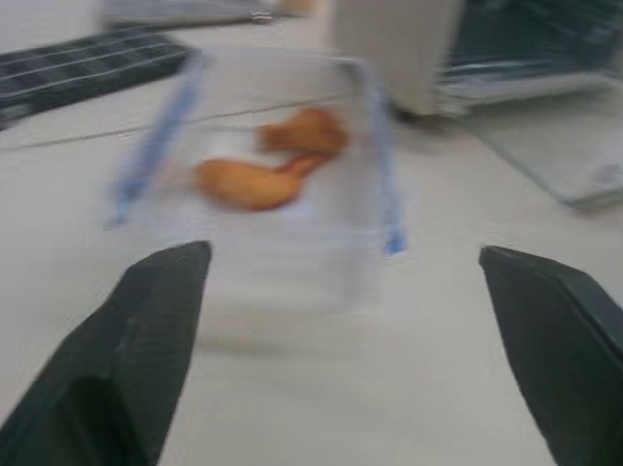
Looking at this photo, would you say the spot at (68, 370) is nearer to the camera than the spot at (507, 160)? Yes
Please identify which of the spot at (101, 39) and the spot at (49, 77) is nearest the camera. Answer in a sentence. When the spot at (101, 39) and the spot at (49, 77) are compared by distance to the camera, the closer is the spot at (49, 77).
Distance, the spot at (68, 370) to the spot at (507, 160)? Answer in a sentence. A string stretched from the spot at (68, 370) to the spot at (507, 160) would measure 328 mm.
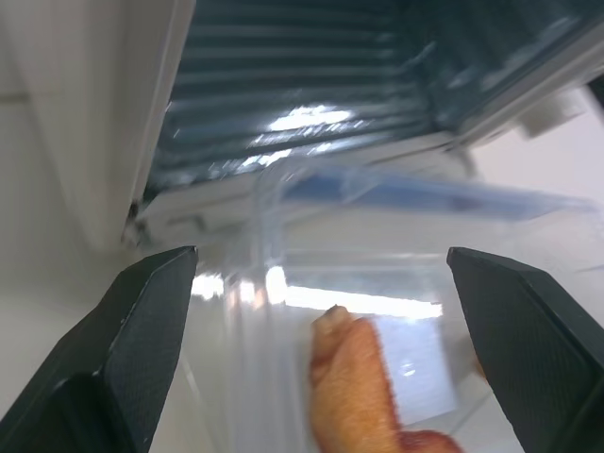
Looking at this photo, would you say the spot at (146, 193) is nearer to the camera than the spot at (576, 310)? No
Please identify which of the spot at (139, 178) and the spot at (168, 51) is nearest the camera. Answer in a sentence. When the spot at (139, 178) and the spot at (168, 51) are compared by distance to the camera, the closer is the spot at (168, 51).
Distance, the spot at (139, 178) to the spot at (146, 193)? Answer in a sentence. A string stretched from the spot at (139, 178) to the spot at (146, 193) would measure 9 mm.
